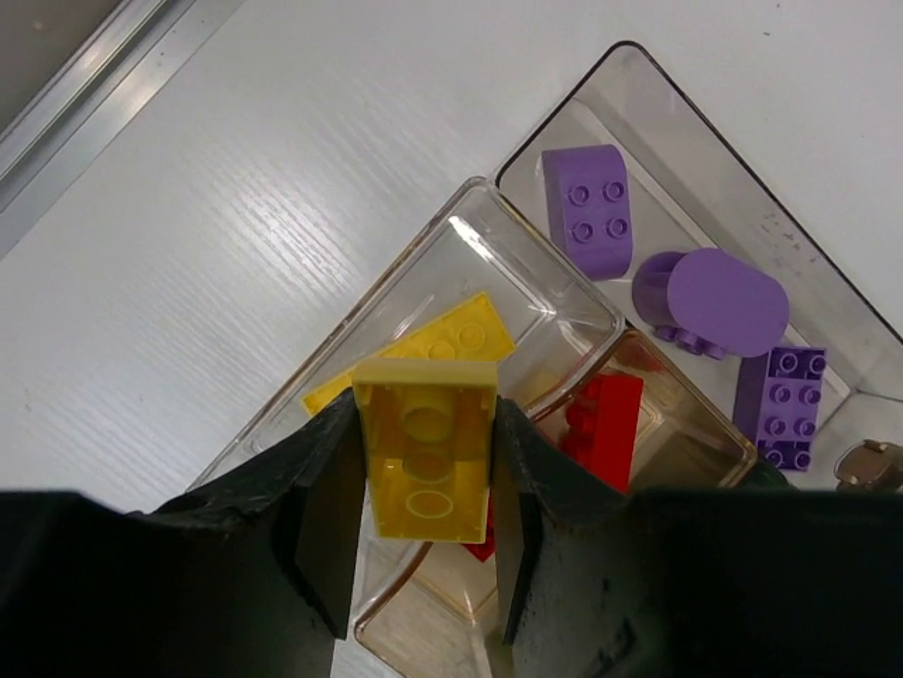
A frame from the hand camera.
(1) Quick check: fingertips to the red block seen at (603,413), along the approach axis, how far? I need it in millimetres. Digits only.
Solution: 49
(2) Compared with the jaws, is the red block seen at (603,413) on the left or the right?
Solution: right
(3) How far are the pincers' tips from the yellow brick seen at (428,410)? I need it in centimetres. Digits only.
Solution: 2.1
